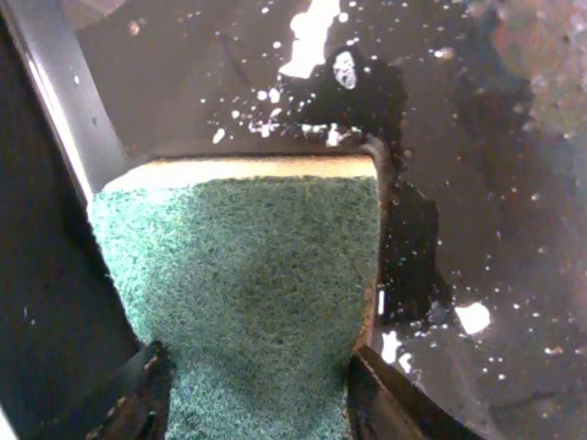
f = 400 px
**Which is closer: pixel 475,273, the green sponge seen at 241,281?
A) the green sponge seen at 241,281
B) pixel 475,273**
A

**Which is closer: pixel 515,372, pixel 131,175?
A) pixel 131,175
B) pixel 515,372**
A

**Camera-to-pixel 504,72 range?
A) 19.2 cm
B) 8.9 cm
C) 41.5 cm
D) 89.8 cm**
B

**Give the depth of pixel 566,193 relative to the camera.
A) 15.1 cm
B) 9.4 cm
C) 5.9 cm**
B

